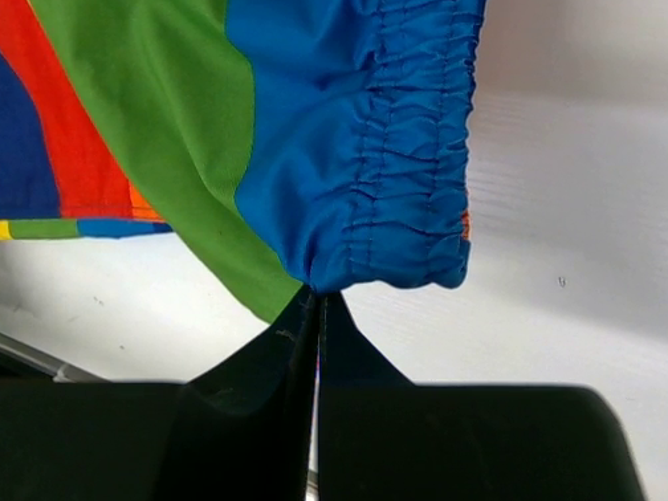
Say which is nearer to the lens: the surface at [12, 347] or the surface at [530, 9].
the surface at [530, 9]
Where in the image do you see the gathered blue elastic waistband, and how far from the camera (in centimetres)? If something is missing from the image, reply 'unknown'.
[416, 149], 13.2 cm
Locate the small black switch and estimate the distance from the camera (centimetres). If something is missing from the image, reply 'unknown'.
unknown
From the viewpoint of this shot, is the surface at [614, 337] under 10 cm away? Return a boolean.
false
